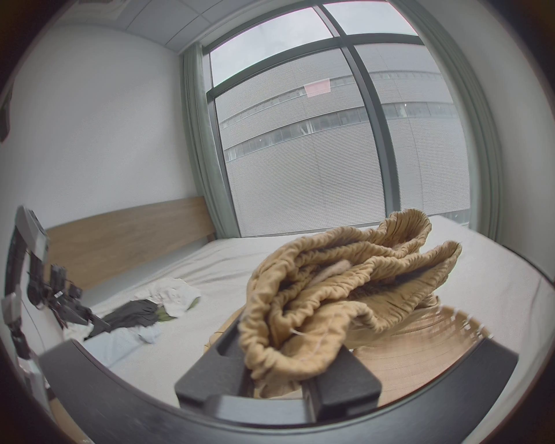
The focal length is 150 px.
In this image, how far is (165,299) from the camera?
48.3 centimetres

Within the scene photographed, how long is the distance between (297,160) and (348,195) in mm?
502

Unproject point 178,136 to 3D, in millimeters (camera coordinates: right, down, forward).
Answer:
(-998, -877, 1222)

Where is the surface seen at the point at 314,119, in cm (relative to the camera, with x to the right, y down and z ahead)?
(31.2, -83.5, 105.2)

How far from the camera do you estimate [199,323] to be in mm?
386

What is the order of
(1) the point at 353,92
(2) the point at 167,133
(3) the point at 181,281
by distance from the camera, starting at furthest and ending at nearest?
1. (2) the point at 167,133
2. (1) the point at 353,92
3. (3) the point at 181,281

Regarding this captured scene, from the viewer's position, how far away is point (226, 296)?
0.516 metres

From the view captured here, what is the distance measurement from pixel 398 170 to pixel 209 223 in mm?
1674

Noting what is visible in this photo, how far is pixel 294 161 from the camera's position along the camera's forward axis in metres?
1.191

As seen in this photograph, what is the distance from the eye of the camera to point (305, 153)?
45.03 inches

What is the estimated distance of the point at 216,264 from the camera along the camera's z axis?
835 millimetres

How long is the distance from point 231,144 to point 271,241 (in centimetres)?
103.6

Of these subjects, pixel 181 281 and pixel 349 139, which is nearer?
pixel 181 281

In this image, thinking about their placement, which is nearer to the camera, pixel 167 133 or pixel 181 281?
pixel 181 281

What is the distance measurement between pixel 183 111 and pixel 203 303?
6.082 ft

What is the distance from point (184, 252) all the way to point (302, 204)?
110.0 cm

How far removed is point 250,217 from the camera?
1442mm

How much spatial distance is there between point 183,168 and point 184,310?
52.85 inches

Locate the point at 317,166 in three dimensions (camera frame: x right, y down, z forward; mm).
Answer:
(327, -448, 1139)

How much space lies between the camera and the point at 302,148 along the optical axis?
1144 mm

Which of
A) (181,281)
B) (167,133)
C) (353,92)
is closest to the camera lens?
(181,281)

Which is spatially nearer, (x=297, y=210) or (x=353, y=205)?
(x=353, y=205)

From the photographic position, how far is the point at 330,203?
1159 millimetres
